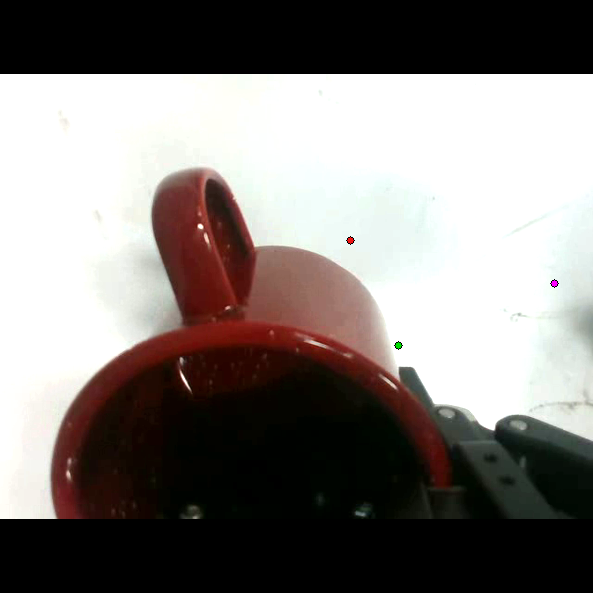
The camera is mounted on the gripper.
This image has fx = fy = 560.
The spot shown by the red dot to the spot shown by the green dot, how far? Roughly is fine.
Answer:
The distance is about 53mm.
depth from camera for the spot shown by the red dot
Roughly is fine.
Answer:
About 255mm.
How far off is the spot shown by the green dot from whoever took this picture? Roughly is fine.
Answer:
Around 259mm.
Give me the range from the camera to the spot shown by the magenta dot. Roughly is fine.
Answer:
It's about 249mm away.
